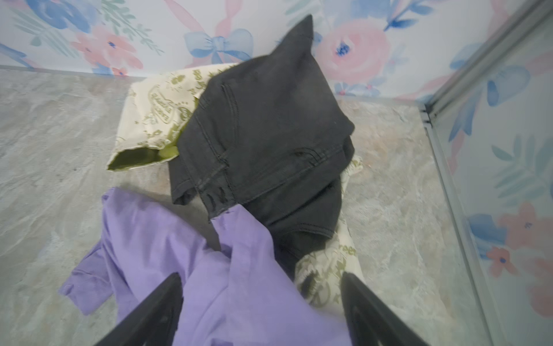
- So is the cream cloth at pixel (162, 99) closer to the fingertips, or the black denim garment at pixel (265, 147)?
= black denim garment
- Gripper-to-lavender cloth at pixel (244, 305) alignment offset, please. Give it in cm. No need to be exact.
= left by 1, down by 8
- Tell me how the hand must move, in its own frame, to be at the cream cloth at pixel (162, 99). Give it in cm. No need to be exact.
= left by 17, up by 4, forward by 30
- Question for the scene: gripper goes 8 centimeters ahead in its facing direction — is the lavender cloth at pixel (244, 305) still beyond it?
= No.
